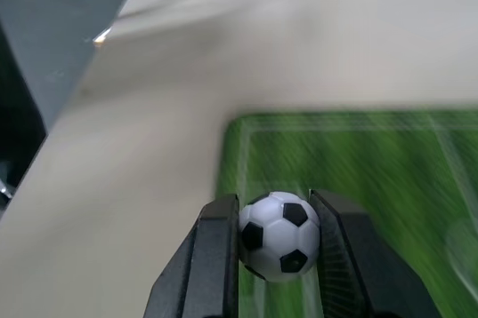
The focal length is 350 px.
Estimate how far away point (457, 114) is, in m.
0.195
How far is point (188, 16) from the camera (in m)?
0.296
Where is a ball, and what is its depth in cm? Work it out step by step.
Location: (280, 235)
Endpoints: (277, 191), (281, 280)
Apparent span = sqrt((281 - 277)**2 + (280 - 191)**2) = 89 px
Real span ~ 2.3 cm
Distance = focal length * real span / apparent span = 350 * 2.3 / 89 = 9.0 cm
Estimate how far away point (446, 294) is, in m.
0.133
